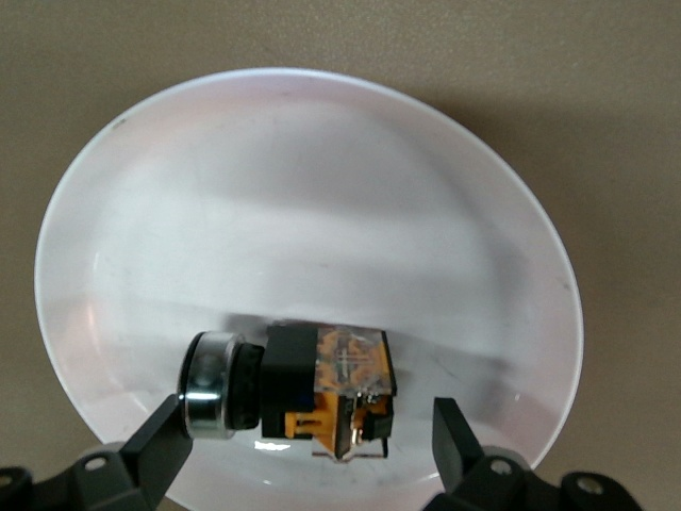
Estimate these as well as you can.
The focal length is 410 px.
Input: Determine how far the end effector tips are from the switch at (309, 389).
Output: 4.6 cm
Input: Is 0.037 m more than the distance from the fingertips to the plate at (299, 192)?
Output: no
